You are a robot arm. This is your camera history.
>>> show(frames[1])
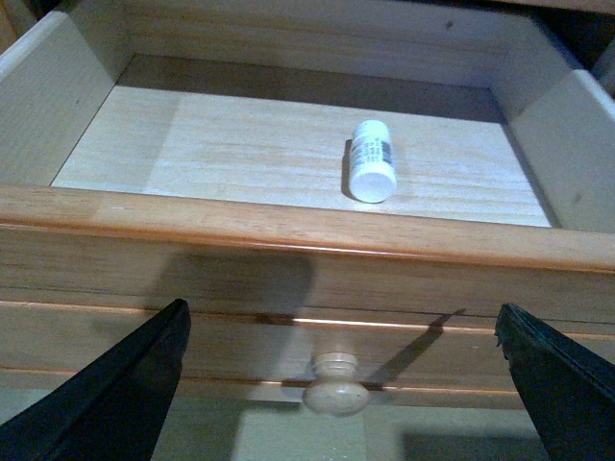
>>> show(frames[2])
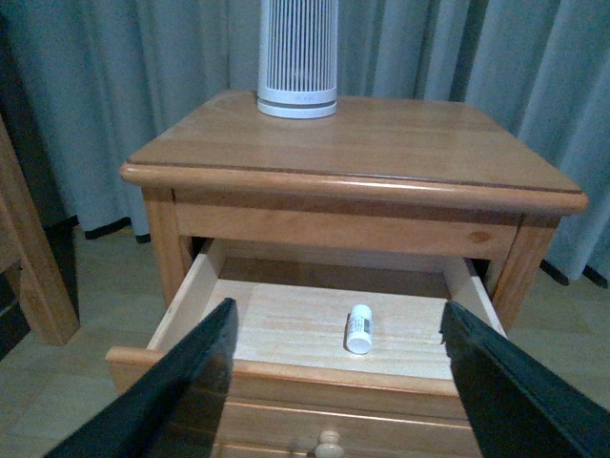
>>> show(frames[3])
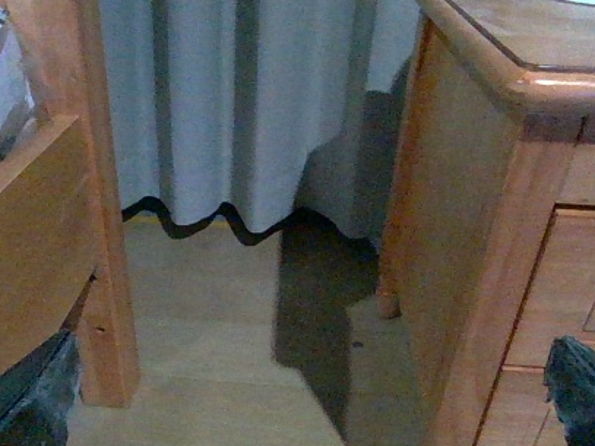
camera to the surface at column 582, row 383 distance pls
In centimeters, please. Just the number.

9.4

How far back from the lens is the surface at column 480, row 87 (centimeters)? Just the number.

45.4

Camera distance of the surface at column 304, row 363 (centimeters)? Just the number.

79.5

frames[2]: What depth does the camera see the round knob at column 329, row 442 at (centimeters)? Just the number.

31.7

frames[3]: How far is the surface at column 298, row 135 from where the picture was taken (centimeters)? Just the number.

97.1

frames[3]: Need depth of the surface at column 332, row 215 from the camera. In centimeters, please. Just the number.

104.6

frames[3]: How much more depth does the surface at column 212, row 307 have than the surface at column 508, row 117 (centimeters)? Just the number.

48.7

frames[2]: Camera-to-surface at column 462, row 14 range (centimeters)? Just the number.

74.8

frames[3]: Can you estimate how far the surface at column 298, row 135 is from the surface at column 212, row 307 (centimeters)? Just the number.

31.6

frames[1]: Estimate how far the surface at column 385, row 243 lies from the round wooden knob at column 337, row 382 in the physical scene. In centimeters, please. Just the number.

6.7

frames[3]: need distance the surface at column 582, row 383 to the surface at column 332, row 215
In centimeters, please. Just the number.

95.3

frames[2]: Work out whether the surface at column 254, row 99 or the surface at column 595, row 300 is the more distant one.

surface at column 595, row 300

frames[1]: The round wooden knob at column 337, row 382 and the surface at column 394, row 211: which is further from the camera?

surface at column 394, row 211

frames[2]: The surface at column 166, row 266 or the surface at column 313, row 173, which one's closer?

surface at column 313, row 173

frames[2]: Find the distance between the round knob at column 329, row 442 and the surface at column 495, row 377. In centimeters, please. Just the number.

28.0

